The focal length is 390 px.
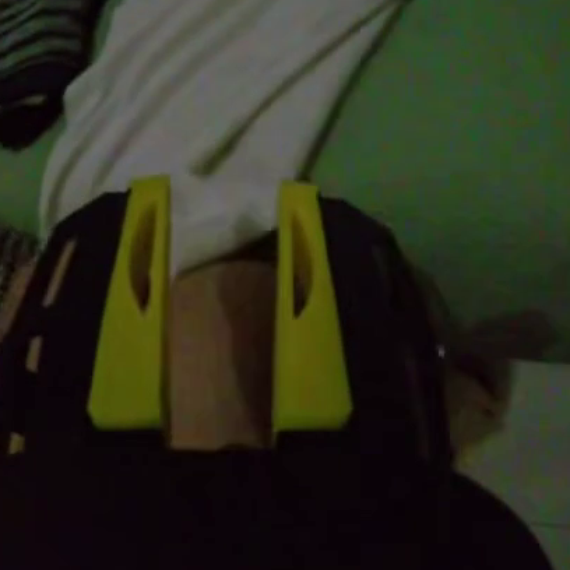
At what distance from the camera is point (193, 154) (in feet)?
0.987

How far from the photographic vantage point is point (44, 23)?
0.395m

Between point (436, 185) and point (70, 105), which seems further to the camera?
point (70, 105)

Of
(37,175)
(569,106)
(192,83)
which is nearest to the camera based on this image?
(569,106)

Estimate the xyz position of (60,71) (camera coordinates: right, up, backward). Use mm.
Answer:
(-302, 278, -418)

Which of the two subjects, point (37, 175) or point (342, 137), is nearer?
point (342, 137)

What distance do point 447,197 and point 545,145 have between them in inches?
2.64

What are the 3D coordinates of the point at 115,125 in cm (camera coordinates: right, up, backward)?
(-17.9, 16.5, -36.4)

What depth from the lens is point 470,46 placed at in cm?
21.4

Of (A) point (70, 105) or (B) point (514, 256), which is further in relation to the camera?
(A) point (70, 105)

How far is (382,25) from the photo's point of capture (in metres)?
0.244

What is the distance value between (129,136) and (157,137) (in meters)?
0.042

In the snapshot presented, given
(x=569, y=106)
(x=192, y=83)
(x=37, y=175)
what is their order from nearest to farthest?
(x=569, y=106) < (x=192, y=83) < (x=37, y=175)

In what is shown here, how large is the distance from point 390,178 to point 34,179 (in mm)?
510

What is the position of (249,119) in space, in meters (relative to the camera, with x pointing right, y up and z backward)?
(-0.026, 0.128, -0.285)

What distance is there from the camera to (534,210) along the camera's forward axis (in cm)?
19.8

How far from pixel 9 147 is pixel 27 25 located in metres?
0.207

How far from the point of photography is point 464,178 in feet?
0.698

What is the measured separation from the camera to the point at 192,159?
0.986 feet

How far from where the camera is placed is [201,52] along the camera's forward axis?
32.4 centimetres

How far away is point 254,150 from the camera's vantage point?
0.915ft

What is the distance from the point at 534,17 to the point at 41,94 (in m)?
0.565

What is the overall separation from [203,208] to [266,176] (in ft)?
0.186
